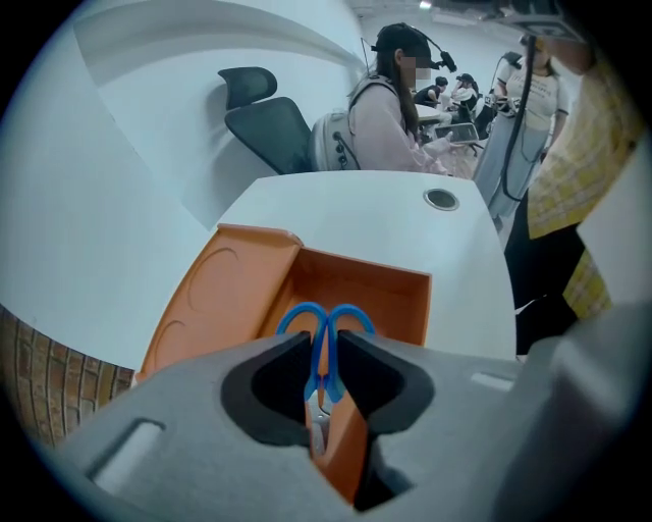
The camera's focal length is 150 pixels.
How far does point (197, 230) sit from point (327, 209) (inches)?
I'd say 12.9 inches.
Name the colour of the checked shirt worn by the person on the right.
Yellow and white
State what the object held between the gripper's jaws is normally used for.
It is used for cutting things such as paper or thread.
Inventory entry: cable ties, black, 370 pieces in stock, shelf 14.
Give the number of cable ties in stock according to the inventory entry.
370 pieces
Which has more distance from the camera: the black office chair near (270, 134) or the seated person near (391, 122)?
The farther one is the black office chair.
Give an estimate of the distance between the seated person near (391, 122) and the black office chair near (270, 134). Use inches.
My estimate is 16.8 inches.
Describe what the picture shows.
A gripper holds a pair of scissors over an open box on a white table, with several people in the room behind.
